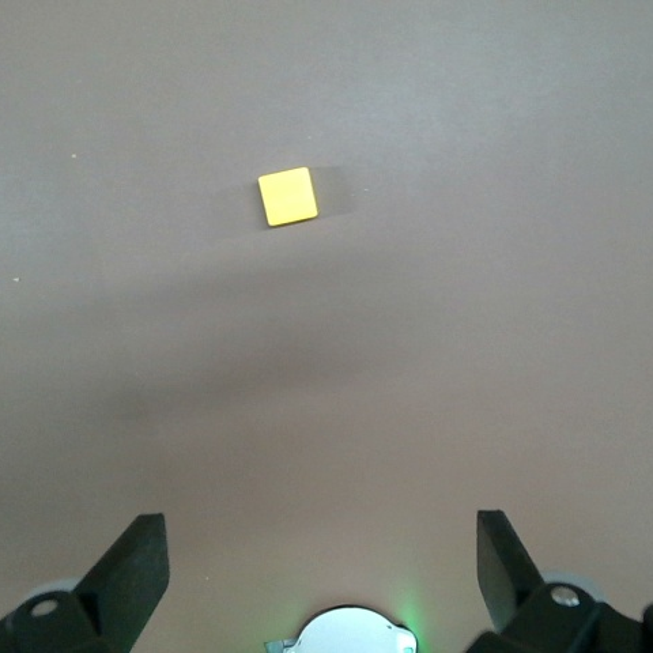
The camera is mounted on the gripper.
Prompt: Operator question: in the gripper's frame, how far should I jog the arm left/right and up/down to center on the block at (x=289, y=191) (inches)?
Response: 2.2 left, 6.1 up

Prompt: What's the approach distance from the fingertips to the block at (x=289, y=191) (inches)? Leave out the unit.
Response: 15.5

